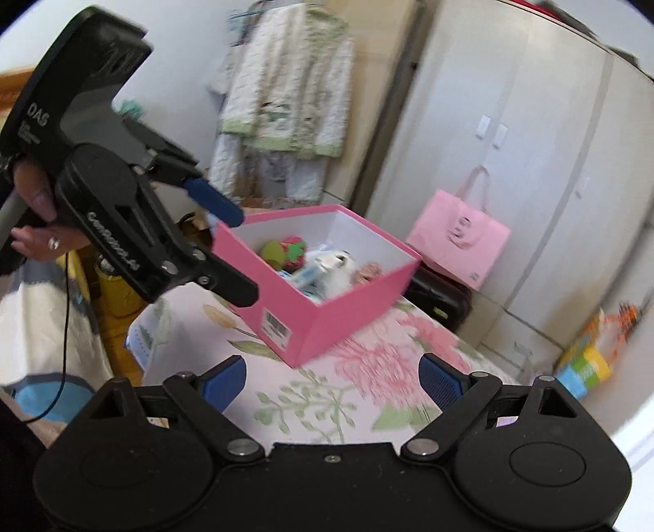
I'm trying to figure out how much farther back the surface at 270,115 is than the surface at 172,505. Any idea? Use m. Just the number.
0.952
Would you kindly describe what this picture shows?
Black grippers with blue tips are near a pink container of small colourful items on a floral surface, with hanging clothes and pale cabinets behind.
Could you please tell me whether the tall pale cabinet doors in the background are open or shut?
They are shut.
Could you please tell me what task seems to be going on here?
Handling small items in a box
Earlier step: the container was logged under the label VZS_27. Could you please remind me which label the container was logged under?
The container was logged under the label VZS_27.
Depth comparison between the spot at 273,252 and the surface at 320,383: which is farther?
spot at 273,252
